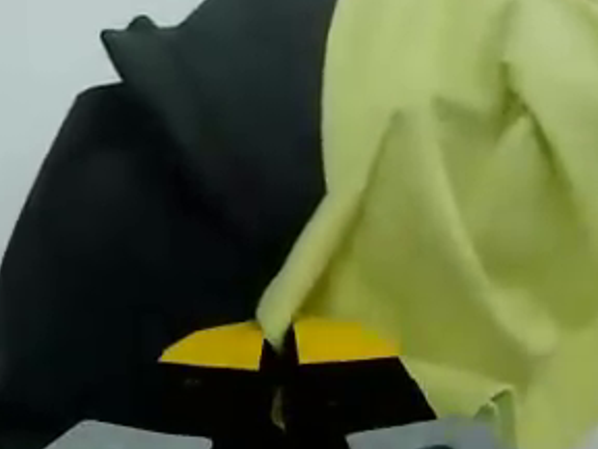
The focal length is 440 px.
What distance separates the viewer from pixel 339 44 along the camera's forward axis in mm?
174

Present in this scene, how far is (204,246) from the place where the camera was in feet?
0.45

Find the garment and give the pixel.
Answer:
(428, 144)

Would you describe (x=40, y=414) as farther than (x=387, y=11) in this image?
No

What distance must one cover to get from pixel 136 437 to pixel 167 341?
63mm

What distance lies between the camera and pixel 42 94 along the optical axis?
177 mm

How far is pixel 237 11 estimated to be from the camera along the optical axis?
0.611 feet

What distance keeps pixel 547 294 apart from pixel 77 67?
21.3cm

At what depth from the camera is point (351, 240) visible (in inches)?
4.95

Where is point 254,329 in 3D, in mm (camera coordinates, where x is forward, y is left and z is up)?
(105, 10, -26)

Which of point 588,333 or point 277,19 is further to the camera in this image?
point 277,19

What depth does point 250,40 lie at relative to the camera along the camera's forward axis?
17.6cm

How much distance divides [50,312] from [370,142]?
0.404ft

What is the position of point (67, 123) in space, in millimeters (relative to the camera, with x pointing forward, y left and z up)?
(159, 95, 37)

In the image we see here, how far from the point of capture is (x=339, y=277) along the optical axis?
125 mm

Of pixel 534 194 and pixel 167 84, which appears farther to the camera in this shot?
pixel 167 84

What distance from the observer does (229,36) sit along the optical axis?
0.18m

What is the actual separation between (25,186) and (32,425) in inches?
3.83
